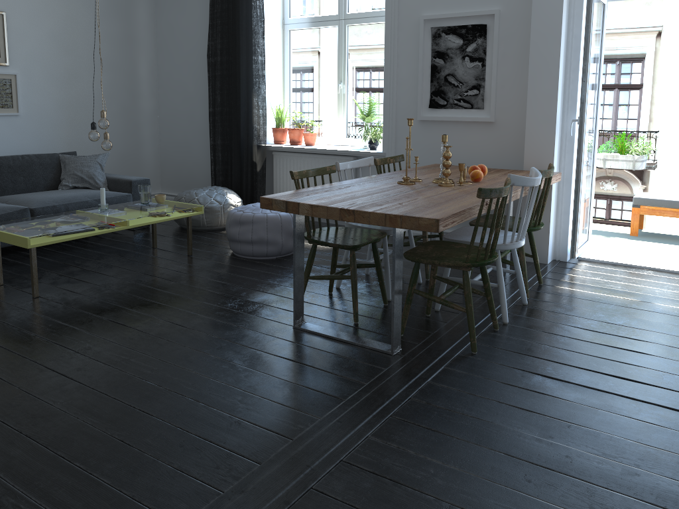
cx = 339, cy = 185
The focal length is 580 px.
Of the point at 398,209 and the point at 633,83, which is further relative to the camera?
the point at 633,83

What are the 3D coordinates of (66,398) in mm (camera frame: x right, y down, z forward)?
(-1113, 872, 2382)

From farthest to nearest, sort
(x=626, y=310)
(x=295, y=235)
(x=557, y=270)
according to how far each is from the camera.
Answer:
(x=557, y=270) → (x=626, y=310) → (x=295, y=235)

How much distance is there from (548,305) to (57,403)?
8.83ft

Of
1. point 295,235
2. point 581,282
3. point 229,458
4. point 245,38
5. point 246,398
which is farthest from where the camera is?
point 245,38

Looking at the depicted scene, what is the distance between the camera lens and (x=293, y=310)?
10.3 ft

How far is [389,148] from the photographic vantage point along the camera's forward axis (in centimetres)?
532

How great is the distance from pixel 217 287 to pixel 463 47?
2779mm

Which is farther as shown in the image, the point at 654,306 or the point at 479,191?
the point at 654,306

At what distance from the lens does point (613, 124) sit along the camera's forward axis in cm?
1195

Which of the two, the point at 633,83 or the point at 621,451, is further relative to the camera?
the point at 633,83

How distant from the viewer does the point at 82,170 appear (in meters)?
5.55

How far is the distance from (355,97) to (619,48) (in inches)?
314

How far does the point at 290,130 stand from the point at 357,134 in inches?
27.6

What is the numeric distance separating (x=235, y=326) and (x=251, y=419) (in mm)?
969

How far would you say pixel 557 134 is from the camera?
440cm

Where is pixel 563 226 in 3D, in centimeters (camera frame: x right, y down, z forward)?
(175, 33, 454)

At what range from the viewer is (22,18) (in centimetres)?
562

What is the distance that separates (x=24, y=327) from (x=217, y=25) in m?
3.90

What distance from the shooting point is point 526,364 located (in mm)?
2743

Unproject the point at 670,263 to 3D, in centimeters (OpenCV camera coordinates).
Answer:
(254, 60, 447)

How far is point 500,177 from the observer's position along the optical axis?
4.00 meters

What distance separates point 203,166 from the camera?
671 cm
